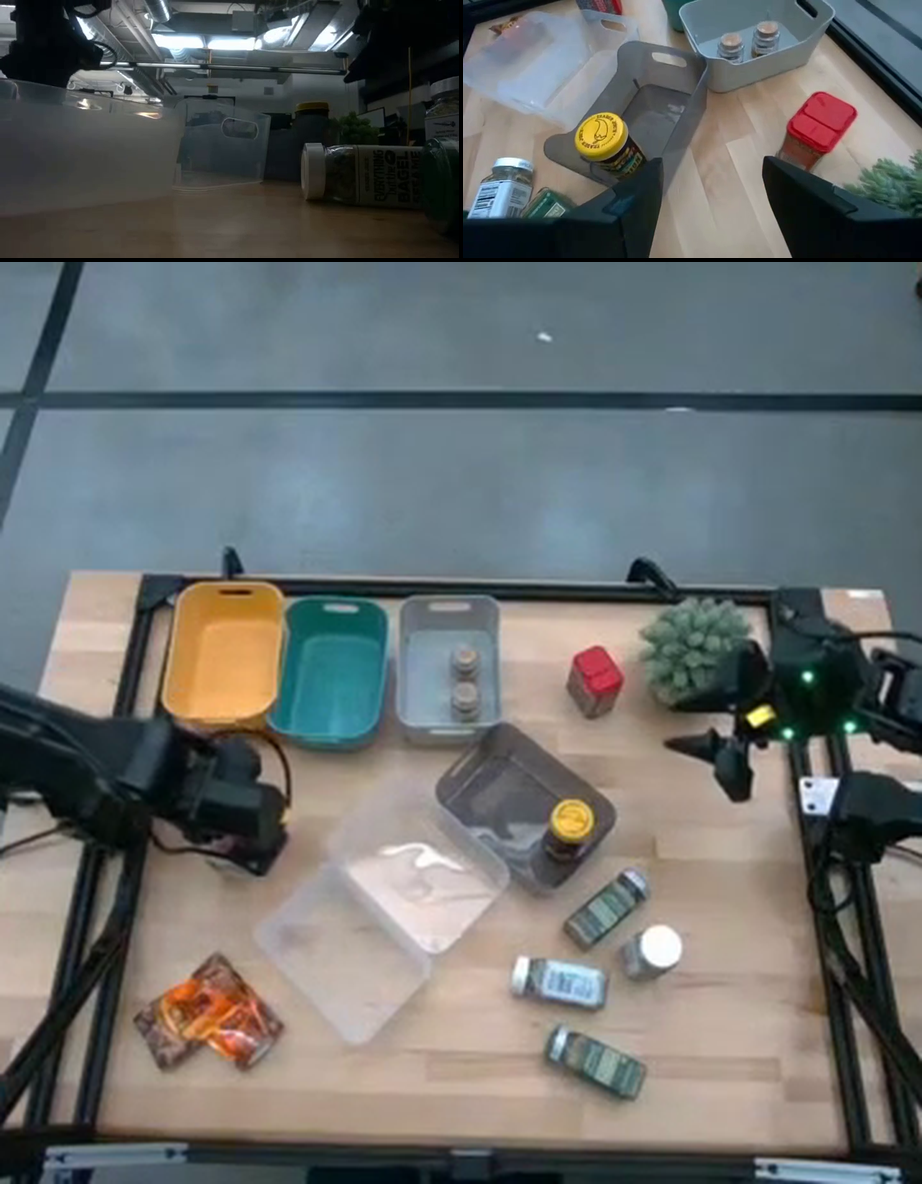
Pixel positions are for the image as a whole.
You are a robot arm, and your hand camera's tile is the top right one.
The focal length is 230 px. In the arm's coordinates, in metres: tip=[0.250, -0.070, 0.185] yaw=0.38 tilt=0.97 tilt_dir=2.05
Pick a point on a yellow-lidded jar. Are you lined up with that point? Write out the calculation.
Yellow-lidded jar: at (603, 136)
Spot straight below the gripper: (723, 238)
Gap right in the image ≈ -0.105 m
Gap up in the image ≈ 0.071 m
Image right, in the arm's axes = (cos(yaw), sin(yaw)) = (cos(0.38), sin(0.38)) = (0.929, 0.371)
Image up, in the arm's axes = (-sin(yaw), cos(yaw)) = (-0.371, 0.929)
Move = gap right × image right + gap up × image up = -0.105 × (0.929, 0.371) + 0.071 × (-0.371, 0.929) = (-0.124, 0.027) m
New position = tip + move = (0.250, -0.070) + (-0.124, 0.027) = (0.126, -0.043) m
Length of the move = √((-0.124)² + 0.027²) = 0.127 m
Lined up (within 0.02 m)? 0.127 ≥ 0.02, so no
